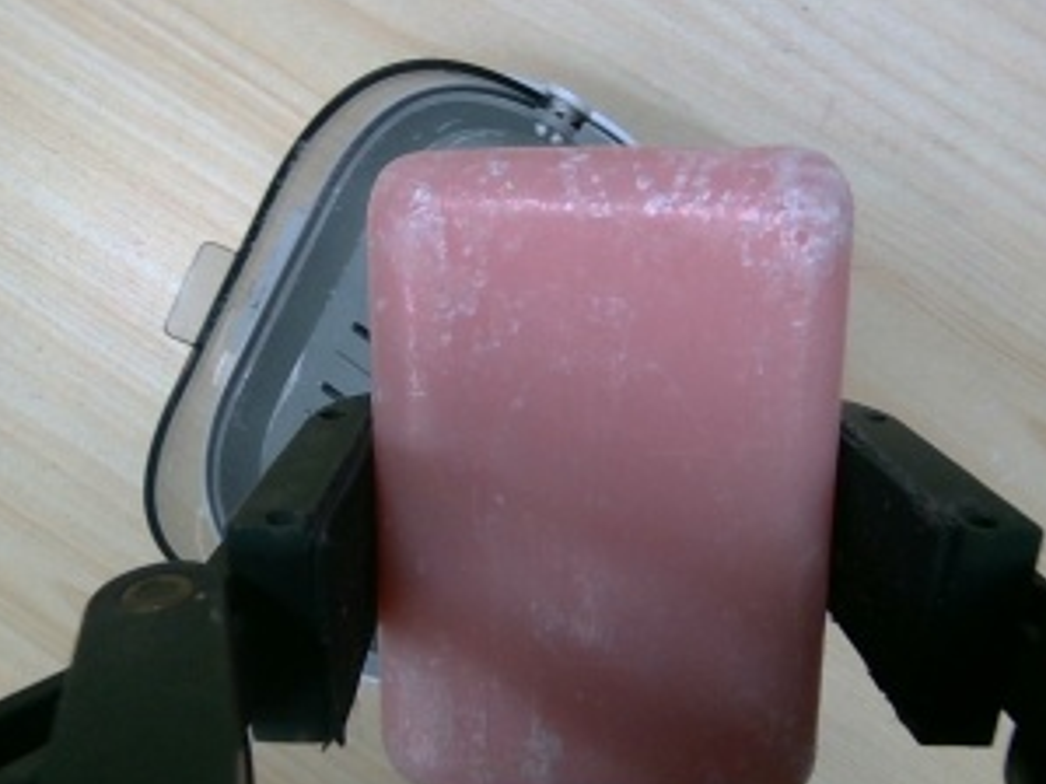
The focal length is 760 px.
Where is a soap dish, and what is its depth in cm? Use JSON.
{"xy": [271, 299], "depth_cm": 17.0}
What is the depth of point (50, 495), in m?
0.226
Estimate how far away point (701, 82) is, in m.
0.187
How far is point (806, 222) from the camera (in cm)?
7.3
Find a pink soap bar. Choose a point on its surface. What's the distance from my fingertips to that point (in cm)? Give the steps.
Where the fingertips would meet: at (590, 446), depth ≈ 11.2 cm
Pink soap bar: at (610, 281), depth ≈ 7.6 cm
Ahead = object depth - fingertip depth = 7.6 - 11.2 = -3.6 cm
Right of the fingertips ≈ -0.1 cm
Down from the fingertips ≈ -1.9 cm
Straight-line distance = √(ahead² + right² + down²) = √((-3.6)² + (-0.1)² + (-1.9)²) = 4.1 cm
